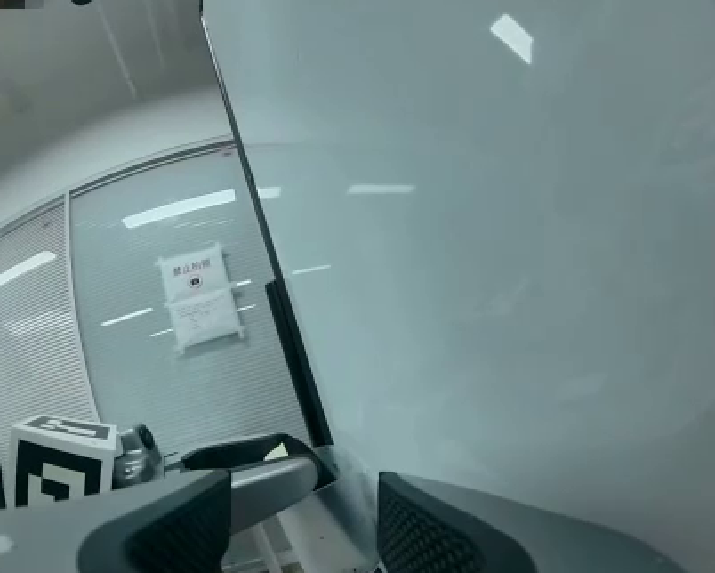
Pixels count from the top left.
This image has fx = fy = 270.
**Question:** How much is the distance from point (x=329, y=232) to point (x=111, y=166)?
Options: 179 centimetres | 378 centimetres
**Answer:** 179 centimetres

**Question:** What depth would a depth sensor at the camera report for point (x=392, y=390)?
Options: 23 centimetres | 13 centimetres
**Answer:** 13 centimetres

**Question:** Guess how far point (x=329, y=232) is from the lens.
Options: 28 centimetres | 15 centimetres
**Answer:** 15 centimetres

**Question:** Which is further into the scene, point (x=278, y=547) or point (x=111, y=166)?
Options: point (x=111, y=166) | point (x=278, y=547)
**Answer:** point (x=111, y=166)

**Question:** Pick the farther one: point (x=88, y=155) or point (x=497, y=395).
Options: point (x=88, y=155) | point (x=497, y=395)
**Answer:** point (x=88, y=155)

